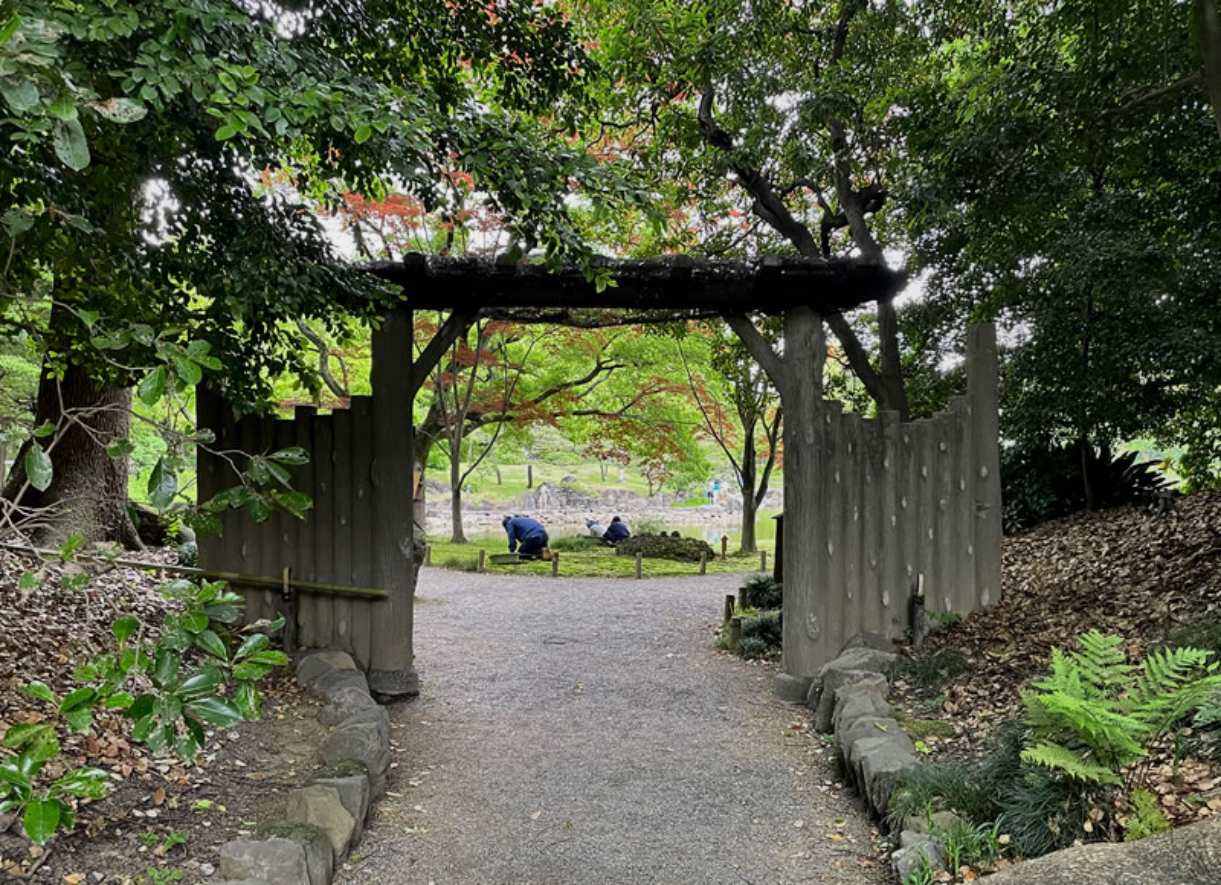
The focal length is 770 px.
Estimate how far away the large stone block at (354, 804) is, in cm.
344.5
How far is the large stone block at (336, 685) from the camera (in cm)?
490.2
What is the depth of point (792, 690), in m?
5.547
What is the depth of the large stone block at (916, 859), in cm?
287.7
